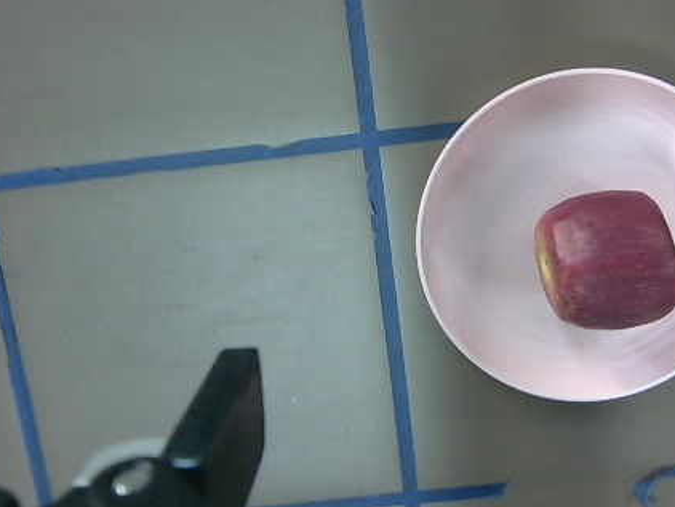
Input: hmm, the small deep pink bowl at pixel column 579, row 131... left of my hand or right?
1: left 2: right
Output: 2: right
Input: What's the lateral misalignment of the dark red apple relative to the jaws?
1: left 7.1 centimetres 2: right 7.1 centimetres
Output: 2: right 7.1 centimetres
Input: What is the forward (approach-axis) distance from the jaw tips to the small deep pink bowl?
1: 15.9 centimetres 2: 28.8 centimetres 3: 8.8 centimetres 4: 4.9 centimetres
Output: 2: 28.8 centimetres
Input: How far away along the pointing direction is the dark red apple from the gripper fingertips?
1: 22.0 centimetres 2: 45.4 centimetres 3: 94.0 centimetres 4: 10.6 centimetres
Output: 1: 22.0 centimetres
